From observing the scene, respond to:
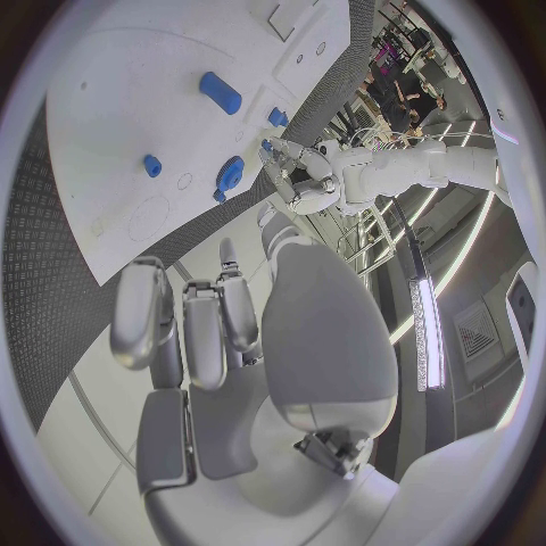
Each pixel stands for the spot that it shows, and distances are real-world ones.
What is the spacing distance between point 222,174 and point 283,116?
0.131m

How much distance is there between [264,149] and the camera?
265 mm

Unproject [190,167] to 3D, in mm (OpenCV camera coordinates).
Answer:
(-100, -109, 167)

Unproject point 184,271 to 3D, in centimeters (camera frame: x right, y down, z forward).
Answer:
(-60.1, -0.7, 102.3)

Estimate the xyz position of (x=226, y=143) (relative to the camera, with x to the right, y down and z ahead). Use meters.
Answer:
(-0.059, -0.152, 0.191)

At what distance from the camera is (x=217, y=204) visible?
1.039 ft

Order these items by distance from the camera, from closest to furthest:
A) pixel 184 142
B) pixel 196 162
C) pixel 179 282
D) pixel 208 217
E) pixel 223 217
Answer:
pixel 184 142, pixel 196 162, pixel 208 217, pixel 223 217, pixel 179 282

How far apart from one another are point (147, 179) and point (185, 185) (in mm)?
70

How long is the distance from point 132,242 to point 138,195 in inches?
2.62

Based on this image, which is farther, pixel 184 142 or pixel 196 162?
pixel 196 162

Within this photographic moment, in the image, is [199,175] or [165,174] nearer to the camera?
[165,174]

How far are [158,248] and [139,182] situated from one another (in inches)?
5.48

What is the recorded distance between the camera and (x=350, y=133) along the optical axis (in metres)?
0.602

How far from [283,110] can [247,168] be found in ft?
0.422

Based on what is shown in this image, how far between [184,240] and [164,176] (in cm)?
17.7

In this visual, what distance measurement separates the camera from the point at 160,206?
0.551 feet

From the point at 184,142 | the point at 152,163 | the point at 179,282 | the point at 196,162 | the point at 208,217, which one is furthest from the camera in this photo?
the point at 179,282

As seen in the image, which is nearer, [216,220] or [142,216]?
[142,216]

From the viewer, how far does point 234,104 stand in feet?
0.289

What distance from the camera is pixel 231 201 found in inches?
15.25

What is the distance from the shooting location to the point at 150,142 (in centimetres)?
9.4

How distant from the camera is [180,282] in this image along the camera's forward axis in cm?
94.8

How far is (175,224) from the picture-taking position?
0.754ft
